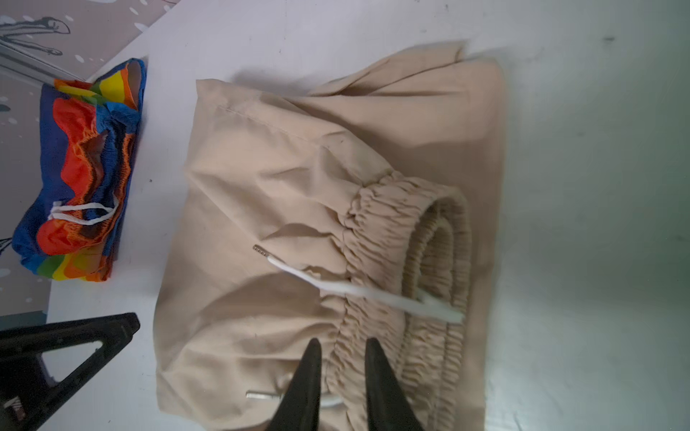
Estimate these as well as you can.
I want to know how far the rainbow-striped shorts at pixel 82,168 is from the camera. 363mm
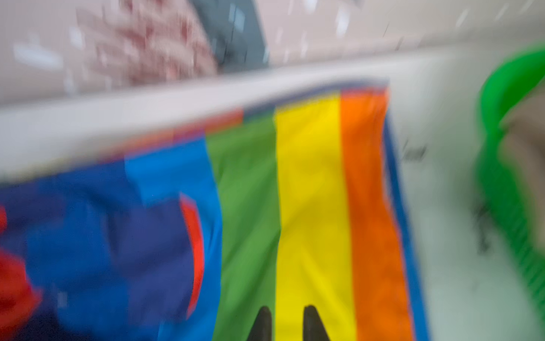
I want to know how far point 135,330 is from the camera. 257mm
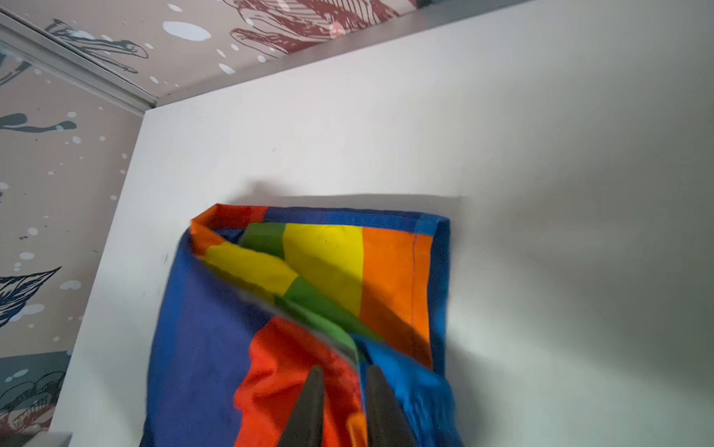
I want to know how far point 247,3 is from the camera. 270mm
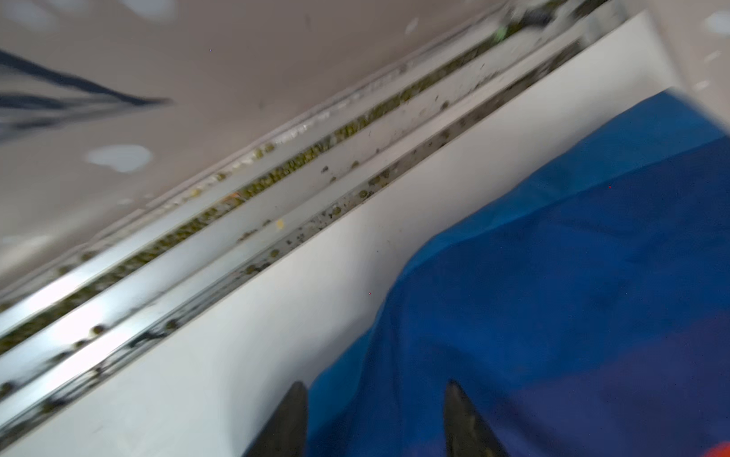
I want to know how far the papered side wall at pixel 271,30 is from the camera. 113mm
